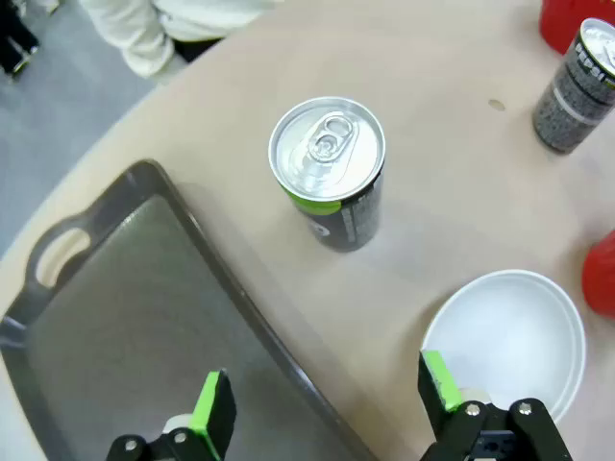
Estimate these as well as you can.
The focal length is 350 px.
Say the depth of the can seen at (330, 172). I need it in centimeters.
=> Approximately 14.0 cm.
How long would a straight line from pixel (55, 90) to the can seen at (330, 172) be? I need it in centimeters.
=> That's roughly 191.5 cm.
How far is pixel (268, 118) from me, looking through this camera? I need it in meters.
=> I'd estimate 0.262 m.
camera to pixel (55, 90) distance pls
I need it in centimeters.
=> Looks like 136.9 cm.
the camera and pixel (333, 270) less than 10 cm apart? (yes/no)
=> No.
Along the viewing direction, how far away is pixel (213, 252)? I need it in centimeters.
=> About 22.8 cm.
